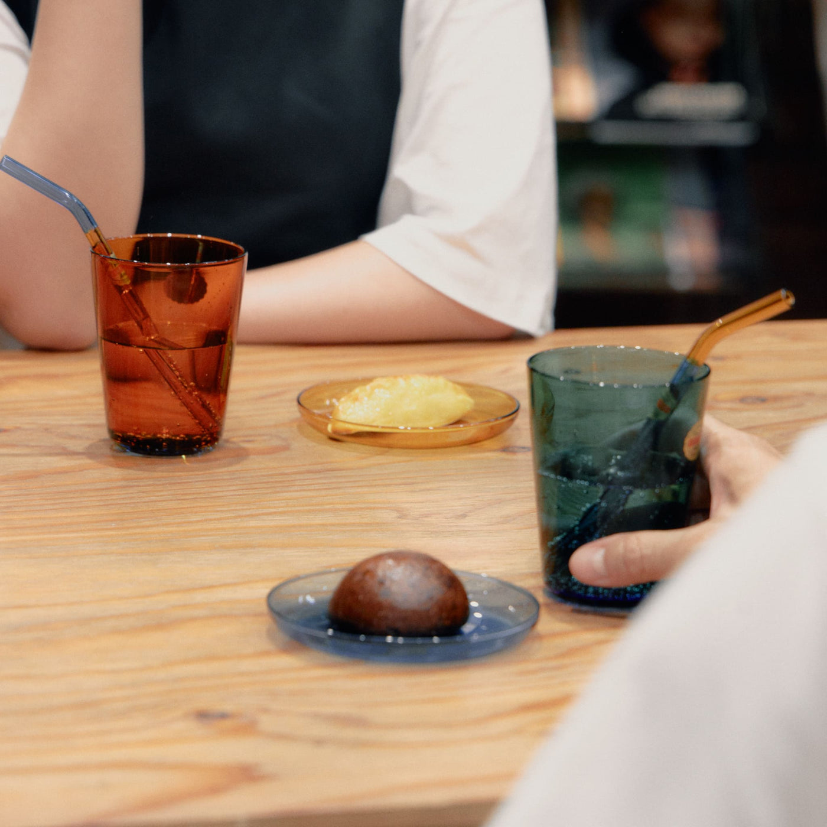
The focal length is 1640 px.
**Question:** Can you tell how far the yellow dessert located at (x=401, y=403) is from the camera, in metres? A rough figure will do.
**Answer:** Approximately 1.00 m.

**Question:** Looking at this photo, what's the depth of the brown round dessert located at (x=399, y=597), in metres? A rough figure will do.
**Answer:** Looks like 0.70 m.

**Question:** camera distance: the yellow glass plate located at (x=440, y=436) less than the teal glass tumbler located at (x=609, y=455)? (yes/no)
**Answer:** no

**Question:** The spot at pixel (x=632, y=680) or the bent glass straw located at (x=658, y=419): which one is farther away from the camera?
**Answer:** The bent glass straw located at (x=658, y=419) is farther.

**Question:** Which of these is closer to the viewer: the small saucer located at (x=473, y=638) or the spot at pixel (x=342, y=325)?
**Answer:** The nearer one is the small saucer located at (x=473, y=638).

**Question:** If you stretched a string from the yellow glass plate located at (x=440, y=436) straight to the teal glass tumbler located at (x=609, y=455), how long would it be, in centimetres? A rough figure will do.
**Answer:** About 23 cm, straight-line.

